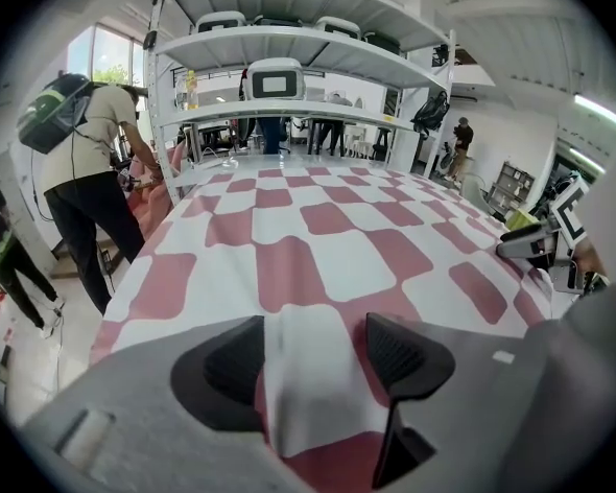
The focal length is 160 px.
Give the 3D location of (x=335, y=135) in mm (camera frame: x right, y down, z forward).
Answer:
(423, -1756, 2141)

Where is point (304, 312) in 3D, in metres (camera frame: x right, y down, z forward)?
(-0.003, 0.052, 0.120)

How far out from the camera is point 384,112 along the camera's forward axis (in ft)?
8.917

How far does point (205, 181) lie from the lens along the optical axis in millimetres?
375

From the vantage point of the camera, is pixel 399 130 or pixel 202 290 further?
pixel 399 130

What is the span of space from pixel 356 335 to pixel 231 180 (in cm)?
42.5

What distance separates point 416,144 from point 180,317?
7.061 feet

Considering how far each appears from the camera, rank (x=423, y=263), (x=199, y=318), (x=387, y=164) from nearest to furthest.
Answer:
1. (x=199, y=318)
2. (x=423, y=263)
3. (x=387, y=164)

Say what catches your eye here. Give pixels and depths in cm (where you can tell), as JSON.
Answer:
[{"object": "shelf rack", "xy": [294, 49]}, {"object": "tablecloth", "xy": [326, 226], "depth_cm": 21.5}]

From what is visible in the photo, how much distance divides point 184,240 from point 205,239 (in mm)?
33

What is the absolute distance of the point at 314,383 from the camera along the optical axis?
8.0cm

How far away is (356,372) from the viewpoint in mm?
96

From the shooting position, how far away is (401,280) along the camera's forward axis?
14.4 cm

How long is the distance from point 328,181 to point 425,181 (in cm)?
40.4

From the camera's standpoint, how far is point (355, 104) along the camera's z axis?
344.0 centimetres

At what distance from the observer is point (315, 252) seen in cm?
17.4

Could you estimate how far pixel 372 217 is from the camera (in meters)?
0.237

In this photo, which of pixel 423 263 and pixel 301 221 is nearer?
pixel 423 263
